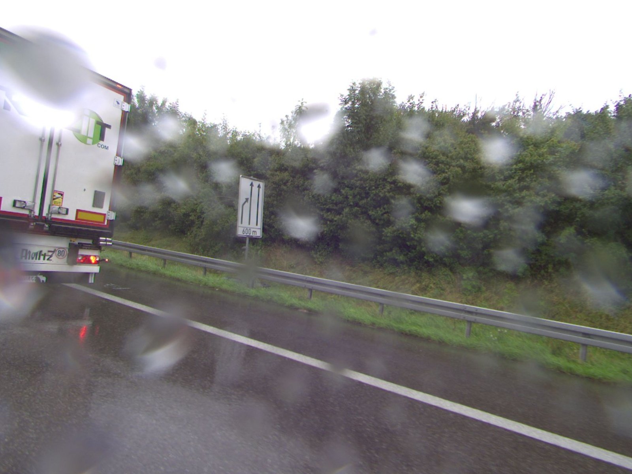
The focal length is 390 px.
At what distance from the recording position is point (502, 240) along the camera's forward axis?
39.4 feet

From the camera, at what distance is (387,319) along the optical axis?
881 centimetres

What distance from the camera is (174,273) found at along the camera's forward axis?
12.7 metres

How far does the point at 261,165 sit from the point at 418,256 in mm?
8468

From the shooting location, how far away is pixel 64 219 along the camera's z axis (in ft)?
22.5

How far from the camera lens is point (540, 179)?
11.0 meters

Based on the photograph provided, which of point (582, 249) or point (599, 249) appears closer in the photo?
point (599, 249)

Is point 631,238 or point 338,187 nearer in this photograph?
point 631,238

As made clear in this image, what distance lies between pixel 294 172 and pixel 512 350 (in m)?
10.9

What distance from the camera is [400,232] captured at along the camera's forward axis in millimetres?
12666

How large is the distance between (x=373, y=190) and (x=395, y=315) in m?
5.45

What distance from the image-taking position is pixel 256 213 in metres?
14.0

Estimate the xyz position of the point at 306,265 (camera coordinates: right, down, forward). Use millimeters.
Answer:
(-365, 1038, 14862)

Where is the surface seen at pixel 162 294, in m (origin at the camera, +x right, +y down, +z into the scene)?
(-3.08, 1.11, 7.80)

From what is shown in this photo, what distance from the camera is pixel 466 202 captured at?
38.8 ft

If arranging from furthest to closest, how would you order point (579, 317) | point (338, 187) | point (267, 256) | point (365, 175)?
1. point (267, 256)
2. point (338, 187)
3. point (365, 175)
4. point (579, 317)

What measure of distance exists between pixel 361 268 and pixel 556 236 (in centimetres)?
610

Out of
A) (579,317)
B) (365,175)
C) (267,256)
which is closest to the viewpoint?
(579,317)

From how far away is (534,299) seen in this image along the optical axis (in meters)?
10.9

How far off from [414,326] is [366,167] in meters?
6.62

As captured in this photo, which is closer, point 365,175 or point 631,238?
point 631,238

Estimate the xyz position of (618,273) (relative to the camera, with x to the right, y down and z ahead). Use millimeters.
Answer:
(8135, 957, 10417)

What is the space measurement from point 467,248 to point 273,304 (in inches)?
250
